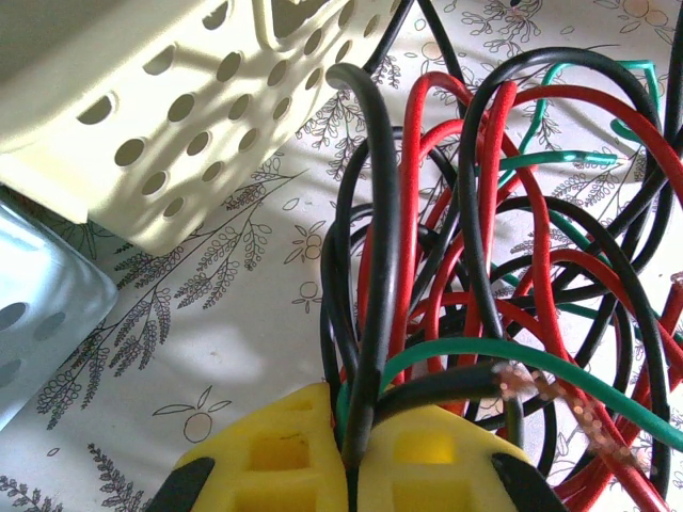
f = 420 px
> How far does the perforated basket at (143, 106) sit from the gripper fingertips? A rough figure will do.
8 cm.
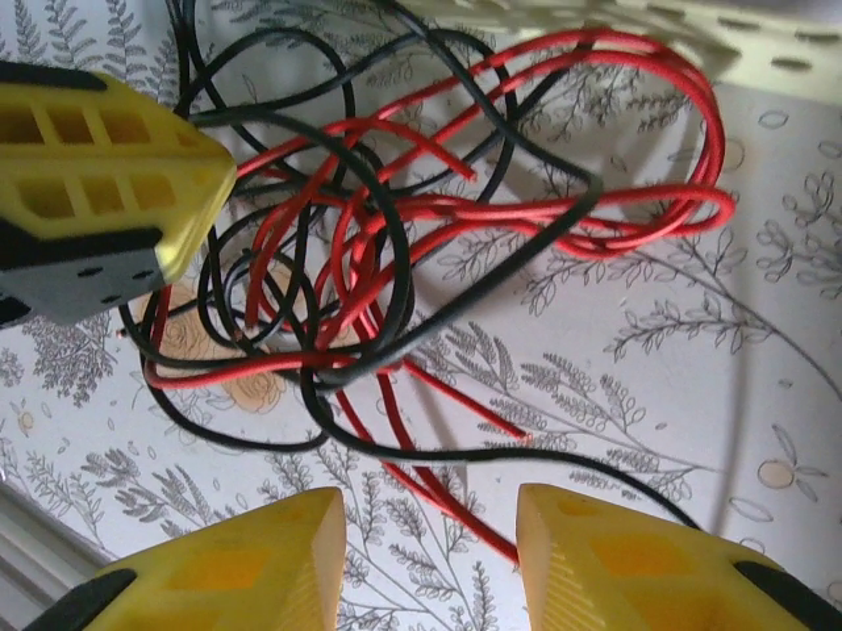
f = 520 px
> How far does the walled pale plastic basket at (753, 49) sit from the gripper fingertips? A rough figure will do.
12 cm.
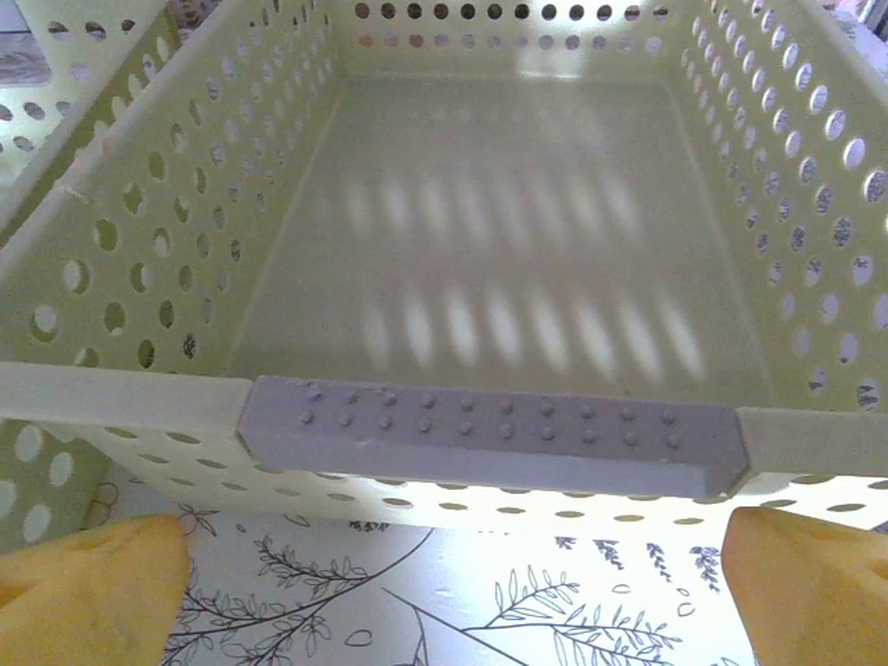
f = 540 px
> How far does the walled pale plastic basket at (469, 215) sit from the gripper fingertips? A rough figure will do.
17 cm.
